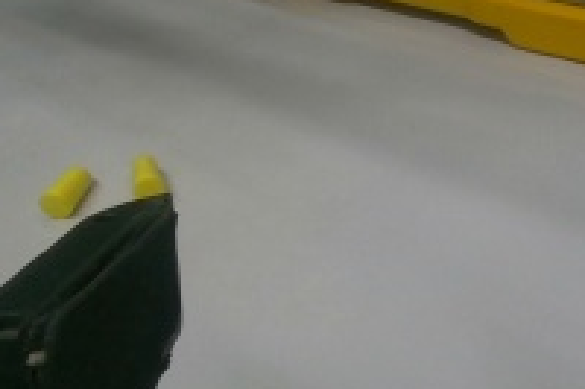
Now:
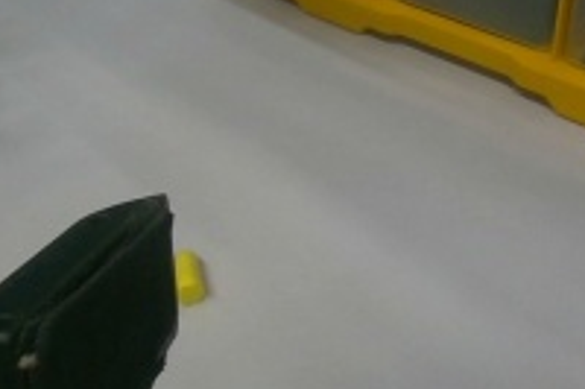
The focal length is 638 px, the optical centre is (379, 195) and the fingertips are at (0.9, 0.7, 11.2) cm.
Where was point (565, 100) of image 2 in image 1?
[521, 29]
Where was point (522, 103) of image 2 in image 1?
[478, 42]
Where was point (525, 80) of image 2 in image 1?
[480, 16]
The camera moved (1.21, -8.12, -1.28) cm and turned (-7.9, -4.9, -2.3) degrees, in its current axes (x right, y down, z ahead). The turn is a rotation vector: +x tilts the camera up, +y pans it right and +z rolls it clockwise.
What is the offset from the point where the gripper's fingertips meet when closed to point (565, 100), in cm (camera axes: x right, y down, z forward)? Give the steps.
Match in image 1: (521, 29)
Lens distortion: small
Corrected for the turn = (521, 29) rotated by (7.9, 4.9, 2.3) degrees = (597, -67)
Shift in y = -67 - 100 = -167 px
Pixels from centre = -67 - 195 = -262 px
Depth = (focal length * move down - pixels from centre * move ahead) / shift = (638 * (-8.12) - (-262) * (-1.28)) / (-167) = (-5180.56 - 335.36) / (-167) = -5515.92 / (-167) = 33.0 cm
Right of the camera = (x - centre x) * depth / focal length = (565 - 379) * 33.0 / 638 = 9.6 cm
Down from the camera = (y - centre y) * depth / focal length = (100 - 195) * 33.0 / 638 = -4.9 cm
From the fingertips = (right, down, depth) - fingertips = (9.6, -4.9, 33.0) - (0.9, 0.7, 11.2) = (8.7, -5.6, 21.8) cm
Between the fingers? no
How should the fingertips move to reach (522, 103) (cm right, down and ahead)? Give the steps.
Match in image 1: (478, 42)
Lens distortion: small
Corrected for the turn = (478, 42) rotated by (7.9, 4.9, 2.3) degrees = (549, -53)
Shift in y = -53 - 103 = -156 px
Pixels from centre = -53 - 195 = -248 px
Depth = (focal length * move down - pixels from centre * move ahead) / shift = (638 * (-8.12) - (-248) * (-1.28)) / (-156) = (-5180.56 - 317.44) / (-156) = -5498 / (-156) = 35.2 cm
Right of the camera = (x - centre x) * depth / focal length = (522 - 379) * 35.2 / 638 = 7.9 cm
Down from the camera = (y - centre y) * depth / focal length = (103 - 195) * 35.2 / 638 = -5.1 cm
From the fingertips = (right, down, depth) - fingertips = (7.9, -5.1, 35.2) - (0.9, 0.7, 11.2) = (7.0, -5.8, 24.0) cm
Between the fingers? no
